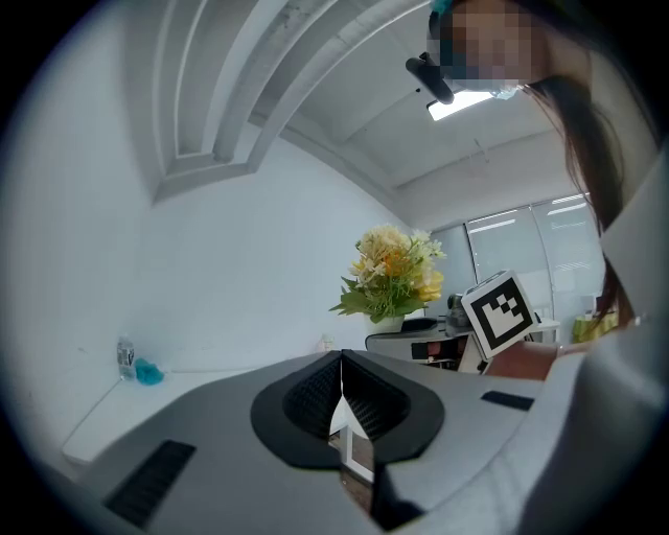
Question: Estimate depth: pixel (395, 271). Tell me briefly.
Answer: Close to 0.2m.

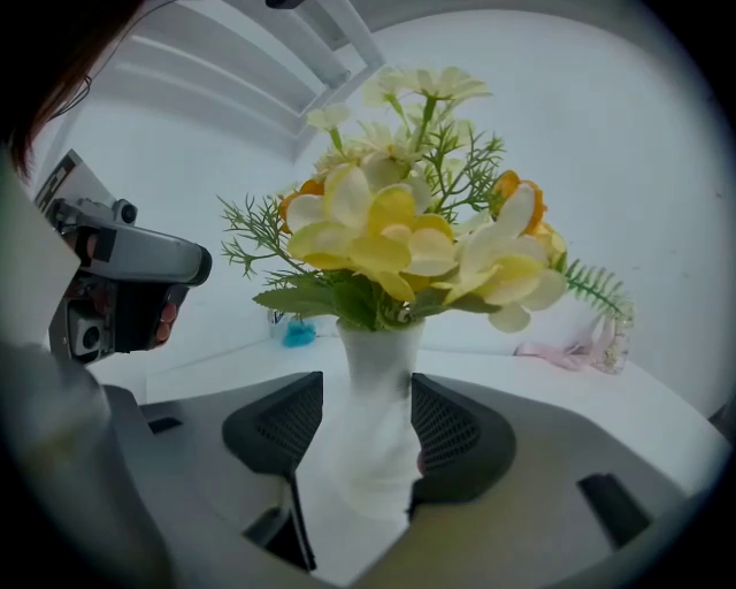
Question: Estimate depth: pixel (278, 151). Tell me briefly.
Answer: Close to 0.6m.

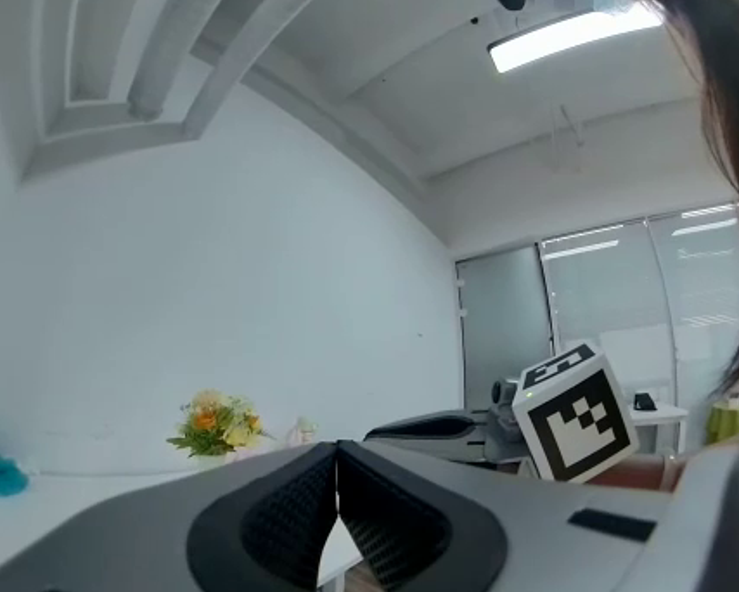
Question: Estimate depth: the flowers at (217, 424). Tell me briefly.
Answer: Close to 0.4m.

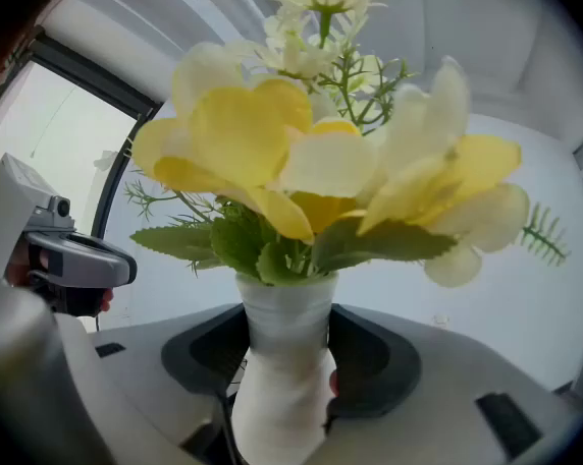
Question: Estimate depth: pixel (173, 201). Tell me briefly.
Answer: Close to 0.6m.

